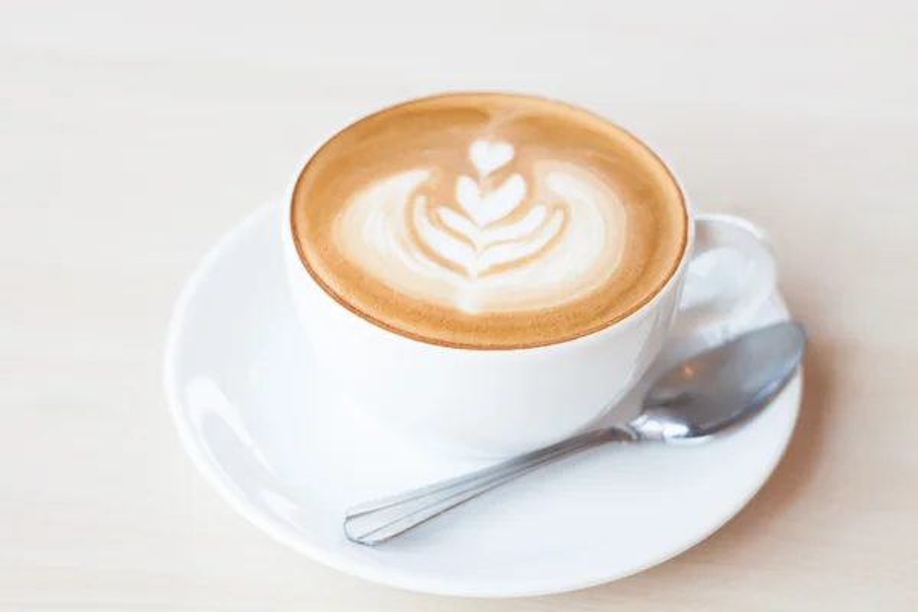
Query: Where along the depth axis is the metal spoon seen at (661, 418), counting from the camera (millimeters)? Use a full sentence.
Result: In this image, the depth of the metal spoon seen at (661, 418) is roughly 417 mm.
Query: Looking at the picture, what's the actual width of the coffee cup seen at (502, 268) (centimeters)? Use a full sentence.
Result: The coffee cup seen at (502, 268) is approximately 8.7 cm in width.
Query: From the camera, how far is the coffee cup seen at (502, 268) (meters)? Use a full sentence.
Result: Relative to the camera, the coffee cup seen at (502, 268) sits at a depth of 0.399 m.
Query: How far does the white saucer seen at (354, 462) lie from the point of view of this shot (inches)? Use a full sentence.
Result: From the viewpoint of this photo, the white saucer seen at (354, 462) is 16.0 in away.
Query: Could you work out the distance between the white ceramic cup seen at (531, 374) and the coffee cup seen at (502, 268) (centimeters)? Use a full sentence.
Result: The distance of the white ceramic cup seen at (531, 374) from the coffee cup seen at (502, 268) is about 3.3 cm.
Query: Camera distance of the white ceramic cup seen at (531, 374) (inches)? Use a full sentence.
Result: Along the camera's viewing axis, the white ceramic cup seen at (531, 374) is 14.9 in out.
